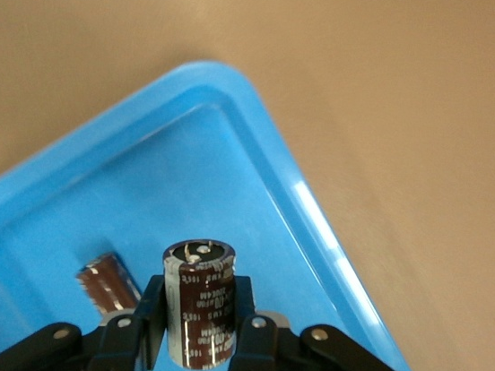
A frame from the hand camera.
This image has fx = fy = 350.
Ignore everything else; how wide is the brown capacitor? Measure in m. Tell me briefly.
Roughly 0.03m.
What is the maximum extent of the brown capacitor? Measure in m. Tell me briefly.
Roughly 0.05m.
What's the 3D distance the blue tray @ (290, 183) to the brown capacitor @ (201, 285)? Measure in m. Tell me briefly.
approx 0.10m
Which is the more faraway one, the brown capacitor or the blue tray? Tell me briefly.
The more distant is the blue tray.
